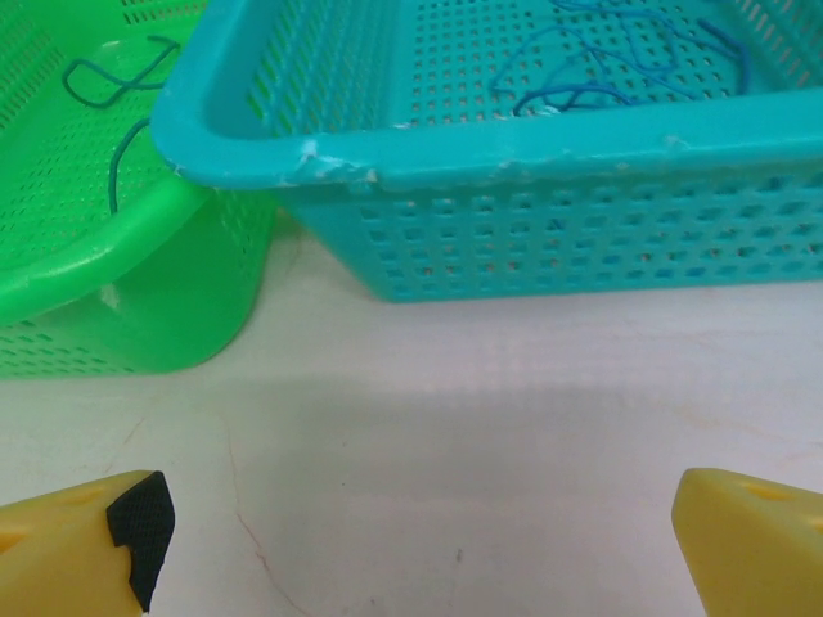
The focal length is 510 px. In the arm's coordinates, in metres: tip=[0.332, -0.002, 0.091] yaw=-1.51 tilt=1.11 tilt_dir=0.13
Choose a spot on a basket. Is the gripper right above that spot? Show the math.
Basket: pixel (486, 193)
Where the gripper would land: (455, 574)
Gap right in the image ≈ 0.019 m
Gap up in the image ≈ 0.075 m
Image right, in the arm's axes = (cos(yaw), sin(yaw)) = (cos(-1.51), sin(-1.51)) = (0.061, -0.998)
Image up, in the arm's axes = (-sin(yaw), cos(yaw)) = (0.998, 0.061)
Move = gap right × image right + gap up × image up = 0.019 × (0.061, -0.998) + 0.075 × (0.998, 0.061) = (0.076, -0.014) m
Goal = tip + move = (0.332, -0.002) + (0.076, -0.014) = (0.408, -0.016) m
Length of the move = √(0.076² + (-0.014)²) = 0.077 m
Lined up (within 0.02 m)? 0.077 ≥ 0.02, so no
